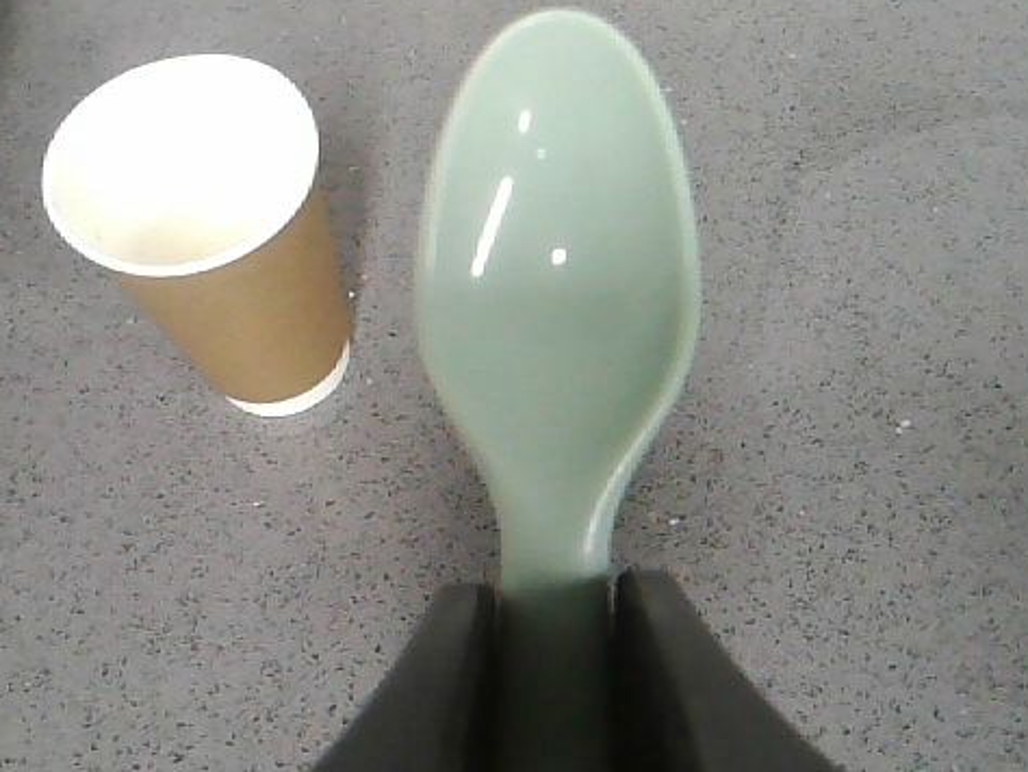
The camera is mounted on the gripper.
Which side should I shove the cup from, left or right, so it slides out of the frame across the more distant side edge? left
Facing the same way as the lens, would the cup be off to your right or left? left
